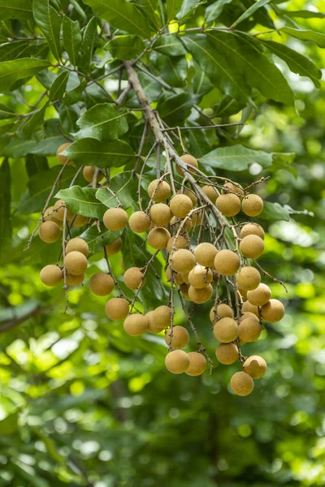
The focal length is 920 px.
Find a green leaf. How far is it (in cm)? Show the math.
Location: (100, 152)
Endpoints: (62, 152), (136, 155)
Apparent size = sqrt((136 - 62)^2 + (155 - 152)^2) = 74 px
Real size ≈ 8.0 cm
Distance from the camera = focal length * real size / apparent size = 920 * 8.0 / 74 = 99.5 cm
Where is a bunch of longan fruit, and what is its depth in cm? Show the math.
Location: (183, 267)
Endpoints: (58, 157), (278, 321)
Apparent size = sqrt((278 - 58)^2 + (321 - 157)^2) = 274 px
Real size ≈ 25.4 cm
Distance from the camera = focal length * real size / apparent size = 920 * 25.4 / 274 = 85.3 cm
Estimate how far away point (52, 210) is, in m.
0.962
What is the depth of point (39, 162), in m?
1.228
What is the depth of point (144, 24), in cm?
103.1
